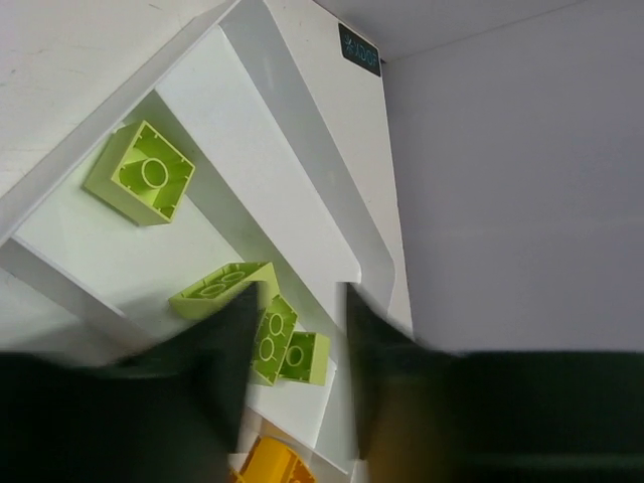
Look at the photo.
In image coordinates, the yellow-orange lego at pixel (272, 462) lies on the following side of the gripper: left.
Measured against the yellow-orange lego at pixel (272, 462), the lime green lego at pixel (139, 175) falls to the left in the image.
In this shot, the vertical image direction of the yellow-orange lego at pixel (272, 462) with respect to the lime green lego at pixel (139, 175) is down.
